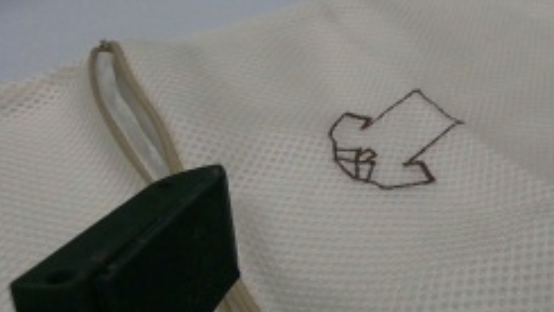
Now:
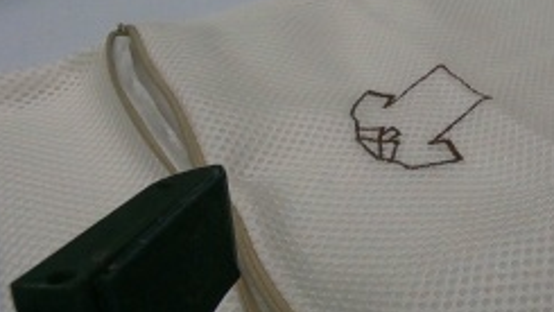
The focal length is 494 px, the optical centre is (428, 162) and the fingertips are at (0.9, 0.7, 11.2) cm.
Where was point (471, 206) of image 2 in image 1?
[442, 226]
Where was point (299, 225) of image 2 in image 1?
[277, 241]
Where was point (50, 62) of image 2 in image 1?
[30, 75]
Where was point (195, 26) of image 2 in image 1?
[178, 44]
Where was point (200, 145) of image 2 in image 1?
[181, 163]
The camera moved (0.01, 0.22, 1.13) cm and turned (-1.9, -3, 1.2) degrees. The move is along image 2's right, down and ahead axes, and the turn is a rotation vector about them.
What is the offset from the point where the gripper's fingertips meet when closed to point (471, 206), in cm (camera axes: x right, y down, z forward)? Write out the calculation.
Match in image 1: (442, 226)
Lens distortion: small
Corrected for the turn = (442, 226) rotated by (1.9, 3, -1.2) degrees = (469, 209)
Parallax in y = 209 - 206 = 3 px, too small to triangulate
Depth by eye ≈ 18.8 cm
Right of the camera = (x - centre x) · depth / focal length = (471 - 428) · 18.8 / 494 = 1.6 cm
Down from the camera = (y - centre y) · depth / focal length = (206 - 162) · 18.8 / 494 = 1.7 cm
From the fingertips = (right, down, depth) - fingertips = (1.6, 1.7, 18.8) - (0.9, 0.7, 11.2) = (0.7, 1.0, 7.6) cm
Between the fingers? no
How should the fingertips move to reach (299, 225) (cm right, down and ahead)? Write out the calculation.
Match in image 1: (277, 241)
Lens distortion: small
Corrected for the turn = (277, 241) rotated by (1.9, 3, -1.2) degrees = (307, 226)
Parallax in x = 307 - 299 = 8 px, too small to triangulate
Depth by eye ≈ 18.1 cm
Right of the camera = (x - centre x) · depth / focal length = (299 - 428) · 18.1 / 494 = -4.7 cm
Down from the camera = (y - centre y) · depth / focal length = (225 - 162) · 18.1 / 494 = 2.3 cm
From the fingertips = (right, down, depth) - fingertips = (-4.7, 2.3, 18.1) - (0.9, 0.7, 11.2) = (-5.6, 1.6, 6.9) cm
Between the fingers? no
